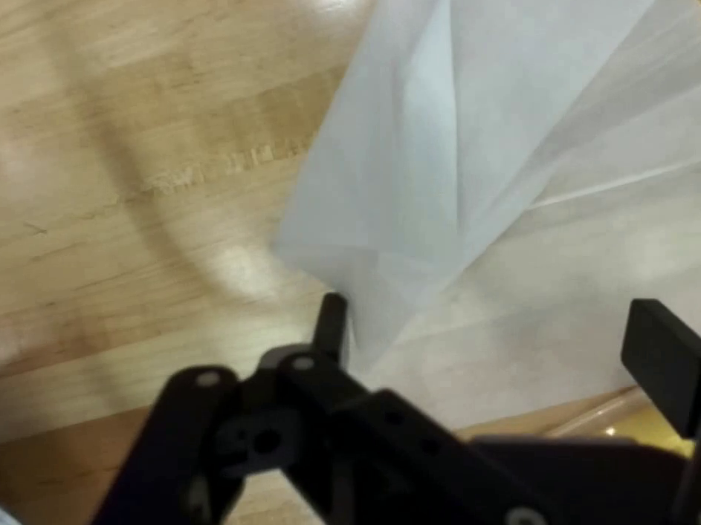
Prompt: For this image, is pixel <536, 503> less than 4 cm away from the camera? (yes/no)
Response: No.

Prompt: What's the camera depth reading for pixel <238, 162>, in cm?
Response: 21.3 cm.

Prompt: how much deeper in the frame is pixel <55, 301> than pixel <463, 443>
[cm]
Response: 14.8 cm.

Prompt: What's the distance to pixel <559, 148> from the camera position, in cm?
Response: 18.9 cm.

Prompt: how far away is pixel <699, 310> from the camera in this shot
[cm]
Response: 18.5 cm.

